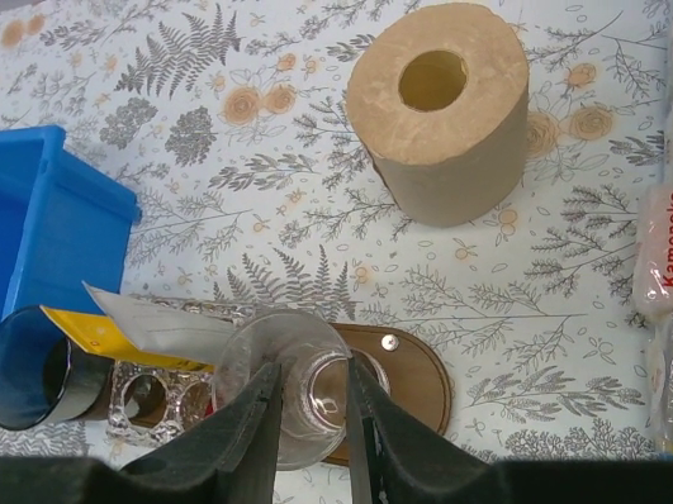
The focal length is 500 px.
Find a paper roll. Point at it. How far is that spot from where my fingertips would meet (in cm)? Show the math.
Where the fingertips would meet: pixel (312, 373), depth ≈ 14.9 cm
Paper roll: pixel (439, 85), depth ≈ 30.9 cm
Forward = object depth − fingertip depth = 30.9 − 14.9 = 16.0 cm
Right of the fingertips ≈ 7.7 cm
Down from the fingertips ≈ -15.9 cm
Total distance = √(forward² + right² + down²) = √(16.0² + 7.7² + (-15.9)²) = 23.8 cm
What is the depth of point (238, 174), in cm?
46.0
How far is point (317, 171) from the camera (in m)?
0.430
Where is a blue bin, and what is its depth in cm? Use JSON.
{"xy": [39, 237], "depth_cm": 39.3}
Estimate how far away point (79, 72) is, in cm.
57.0
